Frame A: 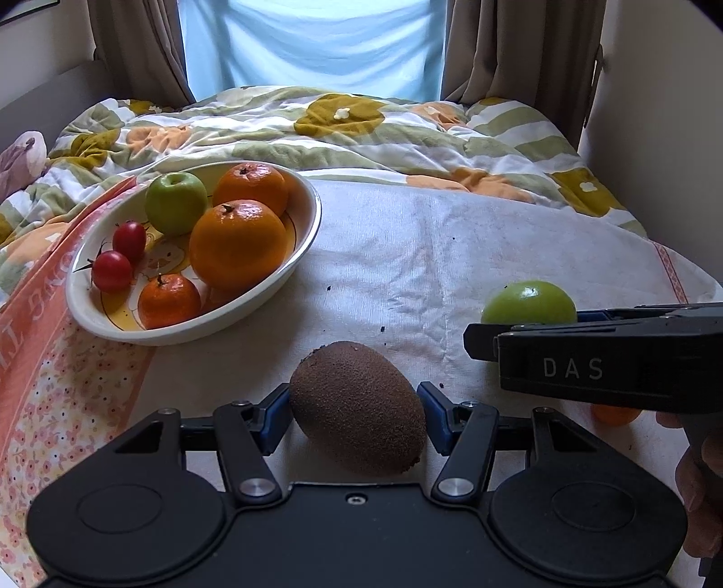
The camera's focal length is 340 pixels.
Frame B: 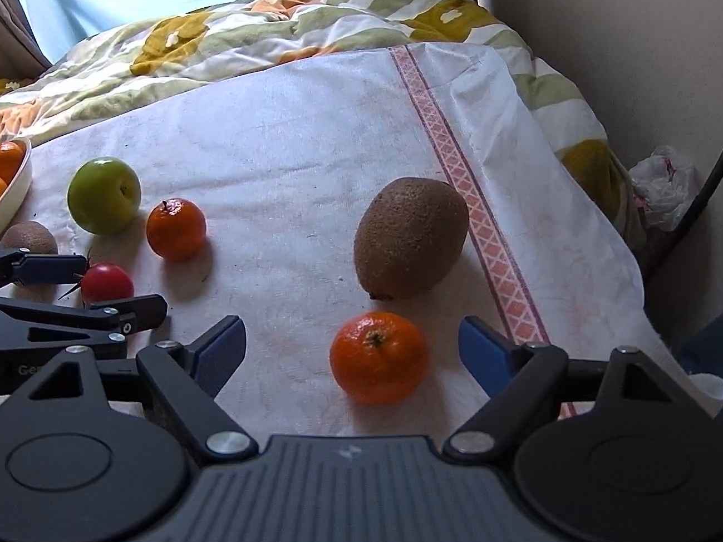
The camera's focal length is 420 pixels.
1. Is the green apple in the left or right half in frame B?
Left
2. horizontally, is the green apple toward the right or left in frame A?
Left
